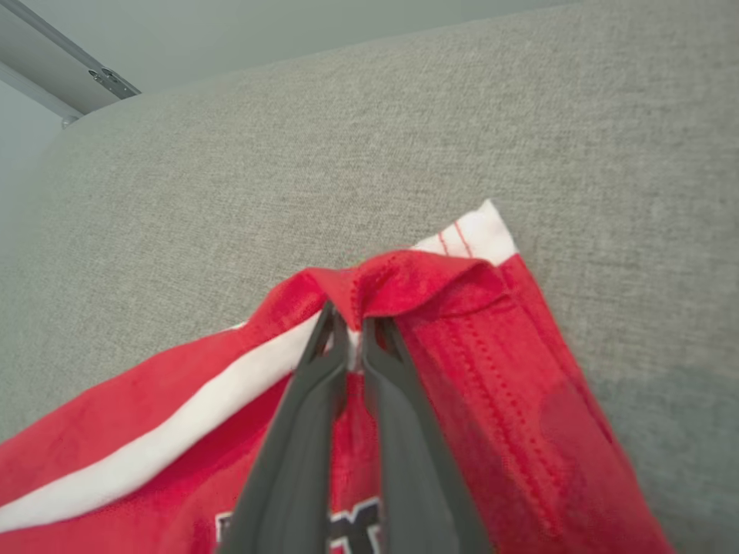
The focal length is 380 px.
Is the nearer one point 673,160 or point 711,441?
point 711,441

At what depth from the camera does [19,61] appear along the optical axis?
2.289ft

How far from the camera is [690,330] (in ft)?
0.31

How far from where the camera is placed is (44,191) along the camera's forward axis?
1.092ft

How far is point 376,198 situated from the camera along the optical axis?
15.2 centimetres

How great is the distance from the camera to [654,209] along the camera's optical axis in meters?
0.11

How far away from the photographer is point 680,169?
113mm

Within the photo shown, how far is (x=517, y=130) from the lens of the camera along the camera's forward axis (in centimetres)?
14.1

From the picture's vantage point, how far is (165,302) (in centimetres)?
18.0

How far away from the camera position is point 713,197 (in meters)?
0.11

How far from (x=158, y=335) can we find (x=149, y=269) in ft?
0.14

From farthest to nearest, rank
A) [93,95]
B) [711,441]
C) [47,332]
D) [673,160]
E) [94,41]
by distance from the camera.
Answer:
1. [93,95]
2. [94,41]
3. [47,332]
4. [673,160]
5. [711,441]

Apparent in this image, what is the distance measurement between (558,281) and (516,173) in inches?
1.68

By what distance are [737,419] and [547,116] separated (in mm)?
104

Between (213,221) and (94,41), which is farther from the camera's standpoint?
(94,41)

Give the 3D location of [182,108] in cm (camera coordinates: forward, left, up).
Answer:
(26.1, 13.3, 12.1)

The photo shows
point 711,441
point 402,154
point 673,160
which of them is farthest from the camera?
point 402,154

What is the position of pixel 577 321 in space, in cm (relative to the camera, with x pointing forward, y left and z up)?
(10.5, -5.5, -1.2)

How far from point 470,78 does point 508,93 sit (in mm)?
19

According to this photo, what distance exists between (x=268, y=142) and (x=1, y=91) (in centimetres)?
87.1

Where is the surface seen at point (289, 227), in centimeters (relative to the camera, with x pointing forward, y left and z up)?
(16.5, 3.5, 2.1)

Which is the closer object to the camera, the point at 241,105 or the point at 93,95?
the point at 241,105

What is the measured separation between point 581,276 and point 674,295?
0.02 metres
